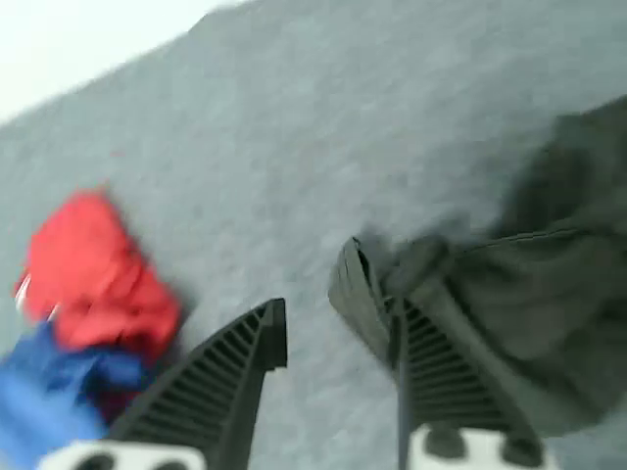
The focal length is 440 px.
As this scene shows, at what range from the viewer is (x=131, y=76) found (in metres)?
0.449

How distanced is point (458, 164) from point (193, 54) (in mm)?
274

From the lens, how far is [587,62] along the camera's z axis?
0.304 meters

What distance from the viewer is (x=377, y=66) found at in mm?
357

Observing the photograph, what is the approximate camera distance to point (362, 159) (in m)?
0.345

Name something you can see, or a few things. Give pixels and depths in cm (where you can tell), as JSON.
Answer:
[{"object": "dark olive shirt", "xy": [528, 263]}, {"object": "blue shirt", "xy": [49, 391], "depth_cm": 30.7}, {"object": "red shirt", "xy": [93, 263], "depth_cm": 37.8}]

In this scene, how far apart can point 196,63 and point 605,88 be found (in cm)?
33.8

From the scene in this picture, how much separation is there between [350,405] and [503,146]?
0.691 ft

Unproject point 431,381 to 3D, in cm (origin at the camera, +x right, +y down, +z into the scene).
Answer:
(2.5, 3.1, 9.4)

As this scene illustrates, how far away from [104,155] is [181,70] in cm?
11.3

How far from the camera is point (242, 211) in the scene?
14.59 inches

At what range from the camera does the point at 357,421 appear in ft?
1.005

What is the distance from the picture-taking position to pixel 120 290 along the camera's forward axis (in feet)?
1.205

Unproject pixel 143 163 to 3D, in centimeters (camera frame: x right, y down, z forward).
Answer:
(-16.0, -6.9, 42.0)

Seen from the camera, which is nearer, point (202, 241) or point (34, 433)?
point (34, 433)

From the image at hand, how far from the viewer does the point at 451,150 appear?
1.059 feet

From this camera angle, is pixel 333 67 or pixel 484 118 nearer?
pixel 484 118

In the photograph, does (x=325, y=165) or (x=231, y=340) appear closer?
(x=231, y=340)
